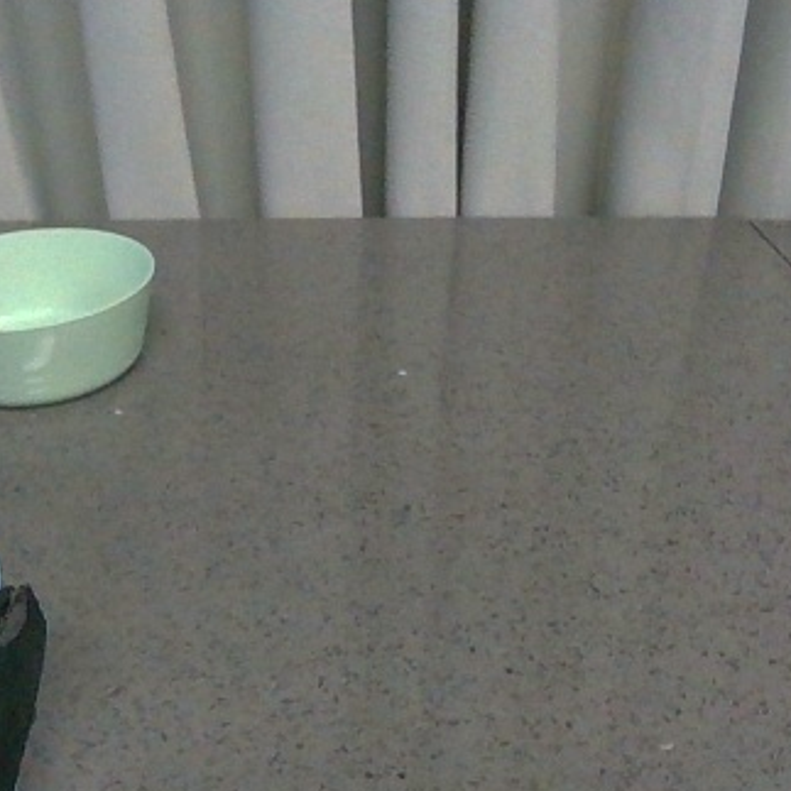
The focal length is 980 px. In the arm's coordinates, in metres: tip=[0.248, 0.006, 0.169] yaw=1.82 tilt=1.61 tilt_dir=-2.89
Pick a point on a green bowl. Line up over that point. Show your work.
Green bowl: pixel (42, 336)
Where the gripper would land: below the picture
Gap right in the picture ≈ -0.133 m
Gap up in the picture ≈ 0.295 m
Picture right, in the arm's axes = (cos(yaw), sin(yaw)) = (cos(1.82), sin(1.82)) = (-0.247, 0.969)
Picture up, in the arm's axes = (-sin(yaw), cos(yaw)) = (-0.969, -0.247)
Move = gap right · picture right + gap up · picture up = -0.133 · (-0.247, 0.969) + 0.295 · (-0.969, -0.247) = (-0.253, -0.202) m
Target = tip + move = (0.248, 0.006) + (-0.253, -0.202) = (-0.005, -0.196) m
Length of the move = √((-0.253)² + (-0.202)²) = 0.324 m
Lined up to begin with (within 0.02 m)? 0.324 ≥ 0.02, so no
